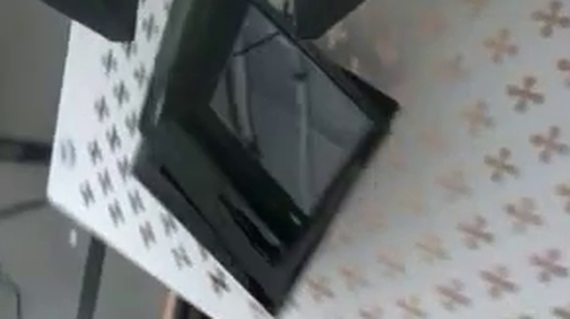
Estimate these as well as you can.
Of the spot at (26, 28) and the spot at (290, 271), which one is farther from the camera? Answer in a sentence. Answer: The more distant is the spot at (26, 28).
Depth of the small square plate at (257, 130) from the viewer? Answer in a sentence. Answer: The small square plate at (257, 130) sits about 15.4 centimeters away.
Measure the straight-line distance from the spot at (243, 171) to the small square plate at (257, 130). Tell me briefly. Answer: ~1.1 centimeters
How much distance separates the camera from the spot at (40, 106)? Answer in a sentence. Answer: It's 187.7 centimeters away.
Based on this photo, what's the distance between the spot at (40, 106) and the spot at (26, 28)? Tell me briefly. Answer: Close to 23.9 centimeters.
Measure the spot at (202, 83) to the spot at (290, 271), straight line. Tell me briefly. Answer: Roughly 5.2 centimeters.
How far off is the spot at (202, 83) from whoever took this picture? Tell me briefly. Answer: About 16.1 centimeters from the camera.
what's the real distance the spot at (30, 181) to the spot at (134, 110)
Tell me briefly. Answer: roughly 191.8 centimeters
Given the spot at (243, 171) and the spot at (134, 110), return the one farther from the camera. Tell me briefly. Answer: Farther: the spot at (134, 110)
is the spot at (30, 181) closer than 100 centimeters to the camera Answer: no
